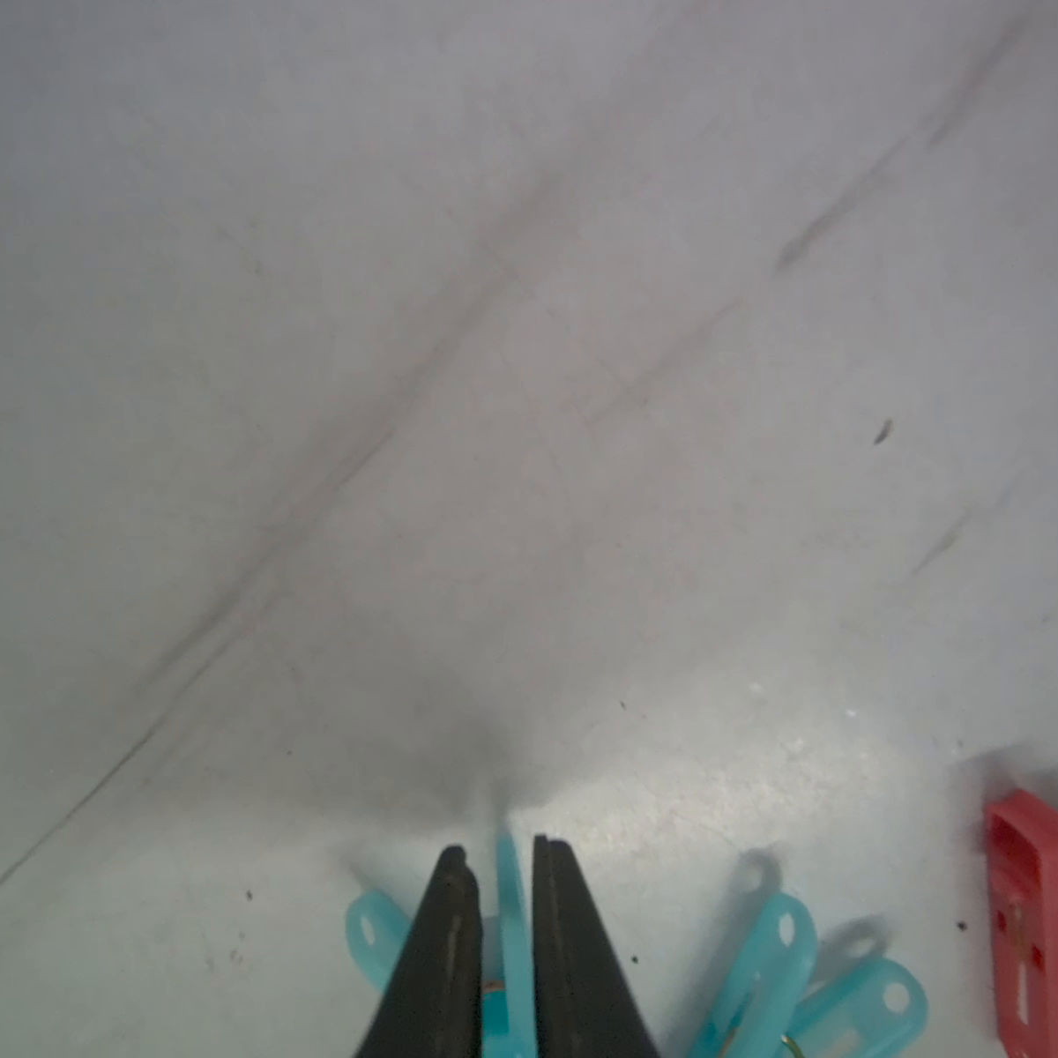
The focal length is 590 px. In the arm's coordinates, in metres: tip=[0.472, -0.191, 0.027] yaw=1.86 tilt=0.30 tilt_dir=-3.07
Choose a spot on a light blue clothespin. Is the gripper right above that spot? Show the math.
Light blue clothespin: pixel (767, 979)
Where the gripper would land: (488, 825)
Error right in the image ≈ 0.051 m
Error up in the image ≈ -0.030 m
Image right, in the arm's axes = (cos(yaw), sin(yaw)) = (cos(1.86), sin(1.86)) = (-0.285, 0.958)
Image up, in the arm's axes = (-sin(yaw), cos(yaw)) = (-0.958, -0.285)
Move = error right * image right + error up * image up = 0.051 * (-0.285, 0.958) + (-0.030) * (-0.958, -0.285) = (0.014, 0.057) m
Goal = tip + move = (0.472, -0.191) + (0.014, 0.057) = (0.486, -0.134) m
Length of the move = sqrt(0.014^2 + 0.057^2) = 0.059 m
Lined up (within 0.02 m)? 0.059 >= 0.02, so no
